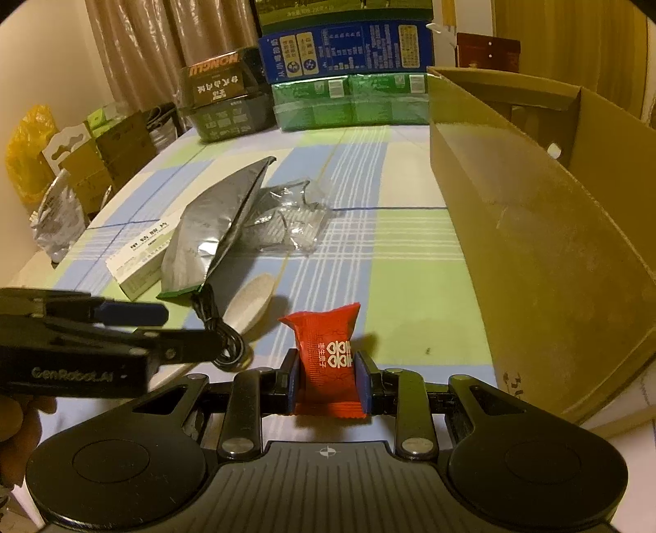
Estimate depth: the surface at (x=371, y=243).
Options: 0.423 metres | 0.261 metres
0.261 metres
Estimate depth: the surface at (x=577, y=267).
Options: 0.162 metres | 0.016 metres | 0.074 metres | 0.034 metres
0.074 metres
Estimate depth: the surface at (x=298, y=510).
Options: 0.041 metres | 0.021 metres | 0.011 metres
0.041 metres
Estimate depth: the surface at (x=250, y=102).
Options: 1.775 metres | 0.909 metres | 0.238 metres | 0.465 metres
0.465 metres
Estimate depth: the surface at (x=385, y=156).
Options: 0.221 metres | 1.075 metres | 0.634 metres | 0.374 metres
0.374 metres
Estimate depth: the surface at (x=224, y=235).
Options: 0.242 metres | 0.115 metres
0.242 metres
